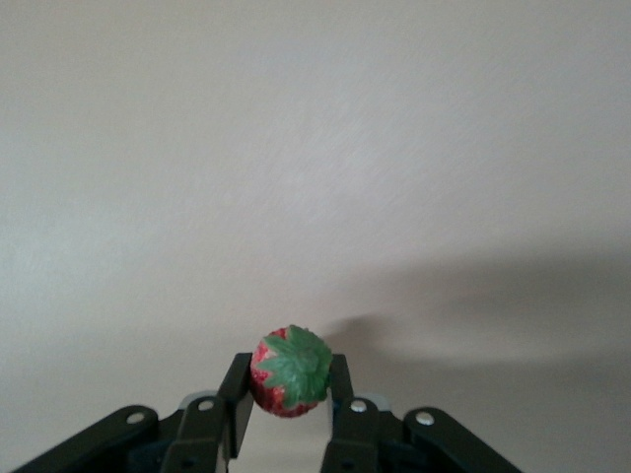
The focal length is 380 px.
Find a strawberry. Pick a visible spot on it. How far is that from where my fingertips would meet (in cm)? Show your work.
Where the fingertips would meet: at (292, 376), depth ≈ 16.4 cm
Strawberry: at (289, 372), depth ≈ 13.8 cm
Forward = object depth - fingertip depth = 13.8 - 16.4 = -2.6 cm
Right of the fingertips ≈ 0.0 cm
Down from the fingertips ≈ -1.1 cm
Total distance = √(forward² + right² + down²) = √((-2.6)² + 0.0² + (-1.1)²) = 2.8 cm
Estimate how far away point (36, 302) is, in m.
0.27
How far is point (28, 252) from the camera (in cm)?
26.9
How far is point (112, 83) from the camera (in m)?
0.24
